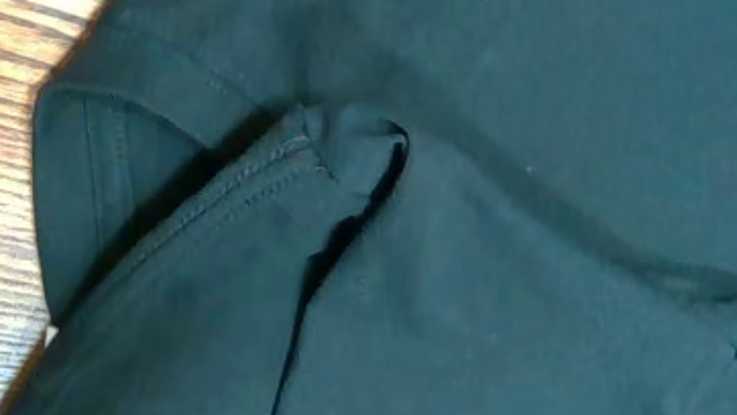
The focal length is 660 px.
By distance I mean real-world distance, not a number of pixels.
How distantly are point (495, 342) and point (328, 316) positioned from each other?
6.6cm

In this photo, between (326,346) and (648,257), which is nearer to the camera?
(326,346)

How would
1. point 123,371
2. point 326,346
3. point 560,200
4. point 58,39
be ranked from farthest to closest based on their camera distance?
point 560,200, point 326,346, point 123,371, point 58,39

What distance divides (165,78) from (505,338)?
5.95 inches

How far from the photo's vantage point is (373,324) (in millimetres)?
229

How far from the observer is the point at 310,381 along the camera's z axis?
0.225 meters

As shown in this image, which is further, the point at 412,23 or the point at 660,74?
the point at 660,74

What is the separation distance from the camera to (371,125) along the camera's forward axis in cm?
21.6

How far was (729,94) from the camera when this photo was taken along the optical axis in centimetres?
26.2

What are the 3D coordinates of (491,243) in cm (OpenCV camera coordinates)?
(4.3, 1.3, 23.9)

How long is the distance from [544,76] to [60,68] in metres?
0.156

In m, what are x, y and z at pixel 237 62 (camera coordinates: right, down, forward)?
(-0.040, -0.044, 0.199)

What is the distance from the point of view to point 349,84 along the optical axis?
21.2cm

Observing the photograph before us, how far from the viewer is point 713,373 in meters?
0.286

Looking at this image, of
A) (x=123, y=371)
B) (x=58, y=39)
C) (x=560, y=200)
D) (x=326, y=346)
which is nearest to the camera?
(x=58, y=39)

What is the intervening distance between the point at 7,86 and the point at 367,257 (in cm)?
12.2

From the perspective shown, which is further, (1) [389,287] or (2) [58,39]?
(1) [389,287]

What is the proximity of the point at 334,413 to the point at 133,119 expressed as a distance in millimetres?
121

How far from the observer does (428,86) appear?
0.221m

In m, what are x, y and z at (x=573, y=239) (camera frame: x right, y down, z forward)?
(0.074, 0.012, 0.250)

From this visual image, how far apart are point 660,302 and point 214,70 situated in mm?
193

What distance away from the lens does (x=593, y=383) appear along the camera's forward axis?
10.48 inches

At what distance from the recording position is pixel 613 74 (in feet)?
0.798
